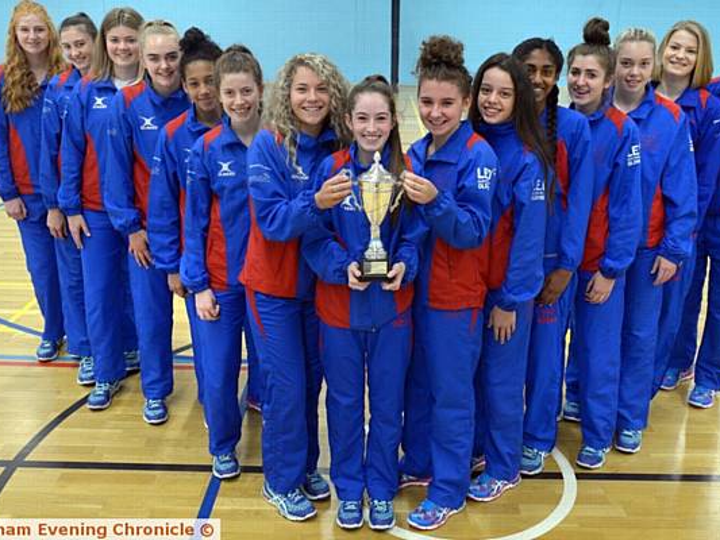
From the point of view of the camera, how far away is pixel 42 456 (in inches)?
133

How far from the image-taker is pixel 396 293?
2647mm

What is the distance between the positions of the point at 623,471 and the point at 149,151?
258cm

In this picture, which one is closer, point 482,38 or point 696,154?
point 696,154

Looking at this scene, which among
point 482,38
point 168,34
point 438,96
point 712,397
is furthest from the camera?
point 482,38

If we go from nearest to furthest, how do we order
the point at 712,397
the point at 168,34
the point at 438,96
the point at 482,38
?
the point at 438,96, the point at 168,34, the point at 712,397, the point at 482,38

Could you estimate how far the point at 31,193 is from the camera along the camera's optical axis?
13.6 ft

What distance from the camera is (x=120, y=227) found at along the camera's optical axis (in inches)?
135

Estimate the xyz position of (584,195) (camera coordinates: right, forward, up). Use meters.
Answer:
(0.88, 2.89, 0.29)

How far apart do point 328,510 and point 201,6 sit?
54.4 ft

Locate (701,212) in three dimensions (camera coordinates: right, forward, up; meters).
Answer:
(1.66, 3.57, 0.28)

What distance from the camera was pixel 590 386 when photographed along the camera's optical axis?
326cm

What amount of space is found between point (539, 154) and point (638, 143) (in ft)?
1.79

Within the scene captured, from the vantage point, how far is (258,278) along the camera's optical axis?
275 cm

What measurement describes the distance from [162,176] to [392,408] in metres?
1.36

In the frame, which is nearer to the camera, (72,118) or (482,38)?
(72,118)

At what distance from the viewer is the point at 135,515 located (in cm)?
295

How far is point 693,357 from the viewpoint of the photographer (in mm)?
4155

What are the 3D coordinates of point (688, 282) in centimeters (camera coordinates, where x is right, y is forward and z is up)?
(161, 361, -6)

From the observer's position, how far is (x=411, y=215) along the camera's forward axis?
8.54ft

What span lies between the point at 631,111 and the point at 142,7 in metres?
16.6

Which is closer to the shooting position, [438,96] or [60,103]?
[438,96]

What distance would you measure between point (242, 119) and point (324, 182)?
63cm
